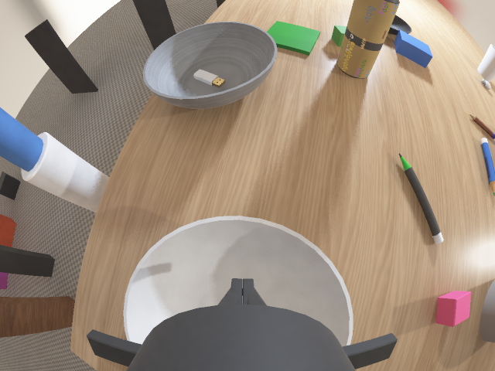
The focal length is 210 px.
For the tool tip to get to the can at pixel [365, 35], move it 144 mm to the right, 240 mm up and 59 mm forward.
The three-part move needed to put the fingertips on the spot at pixel [387, 79] is 223 mm to the right, 224 mm up and 127 mm forward.
In the plane normal to the approach direction, the tool must move to align with the tile at pixel [294, 37] by 81 mm to the right and 296 mm up.
The horizontal and vertical correction to target the marker at pixel [422, 201] is 195 mm to the right and 45 mm up.
Lining the jaws up with the bowl at pixel [225, 255] requires a translation of 14 mm to the left and 4 mm up.
